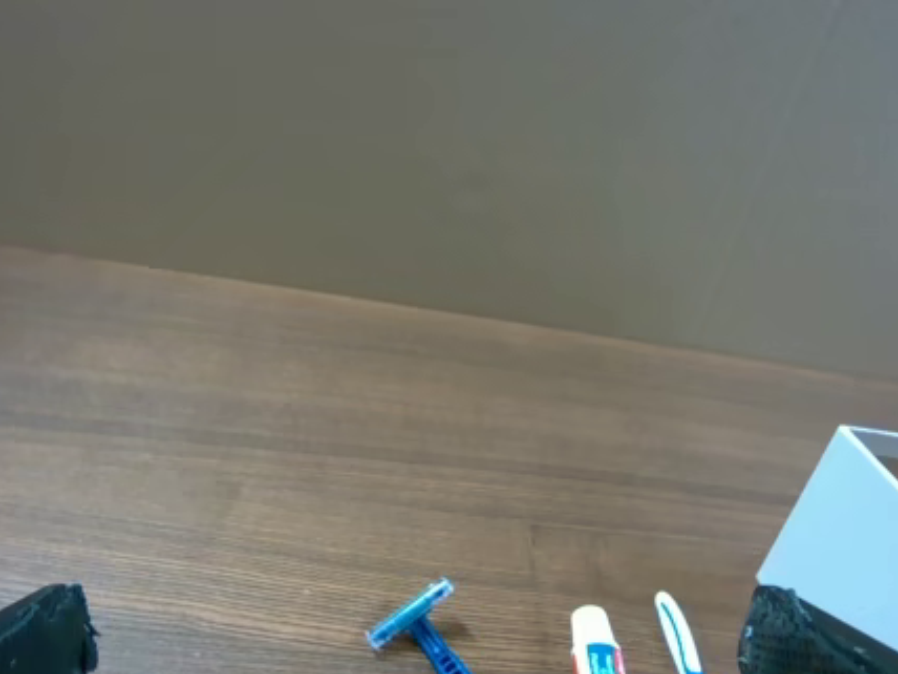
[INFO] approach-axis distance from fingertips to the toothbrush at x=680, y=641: 156 millimeters.
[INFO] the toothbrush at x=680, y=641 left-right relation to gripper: Right.
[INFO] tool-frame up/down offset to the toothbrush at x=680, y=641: 173 millimeters down.
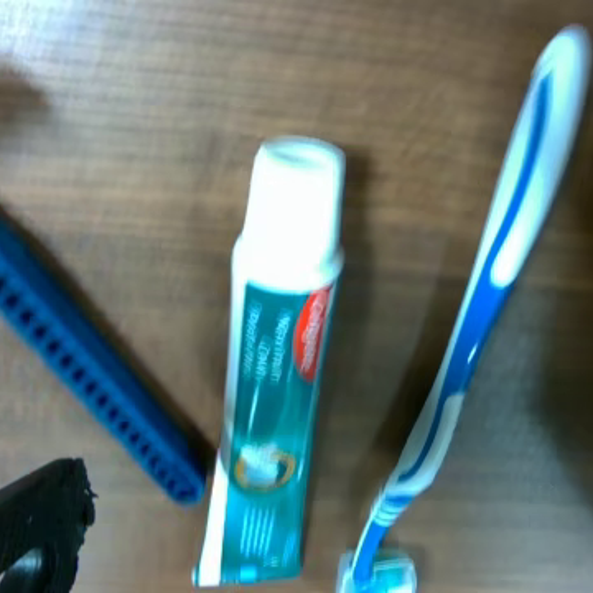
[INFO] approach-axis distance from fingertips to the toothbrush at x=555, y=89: 33 millimeters.
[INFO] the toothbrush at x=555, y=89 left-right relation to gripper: Right.
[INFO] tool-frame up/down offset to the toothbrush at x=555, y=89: 64 millimeters up.
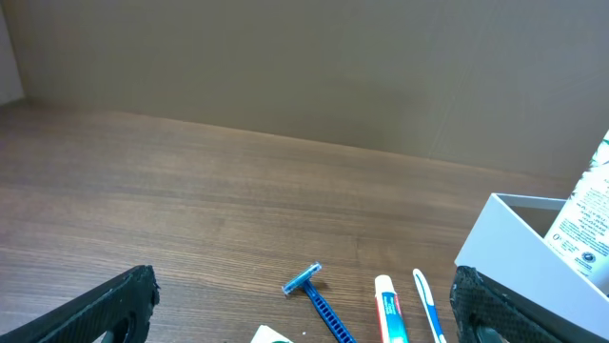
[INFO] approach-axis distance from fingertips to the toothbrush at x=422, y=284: 165 millimeters.
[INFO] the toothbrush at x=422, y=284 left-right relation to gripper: Right.
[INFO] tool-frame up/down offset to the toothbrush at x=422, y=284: 172 millimeters down.
